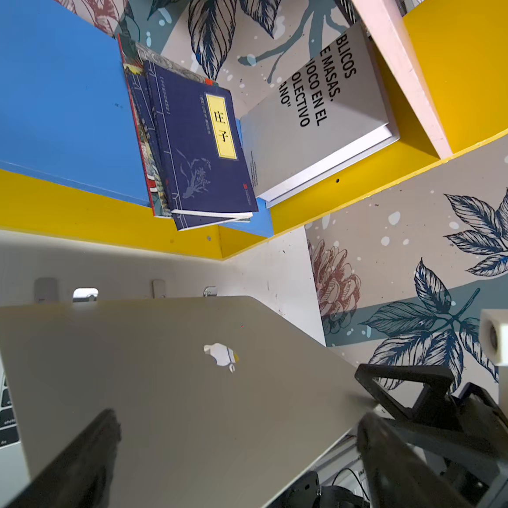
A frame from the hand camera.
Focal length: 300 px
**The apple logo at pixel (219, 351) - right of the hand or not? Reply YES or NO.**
NO.

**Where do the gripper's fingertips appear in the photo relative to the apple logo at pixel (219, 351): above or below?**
Below.

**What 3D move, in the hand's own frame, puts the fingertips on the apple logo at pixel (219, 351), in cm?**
Left by 2.1 cm, then down by 10.8 cm, then forward by 14.4 cm.

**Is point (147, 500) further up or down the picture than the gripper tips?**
Down.

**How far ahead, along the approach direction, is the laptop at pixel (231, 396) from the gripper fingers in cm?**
About 9.0 cm.

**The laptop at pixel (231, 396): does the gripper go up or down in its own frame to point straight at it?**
Down.

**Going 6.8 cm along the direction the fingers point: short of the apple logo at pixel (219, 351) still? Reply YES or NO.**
YES.

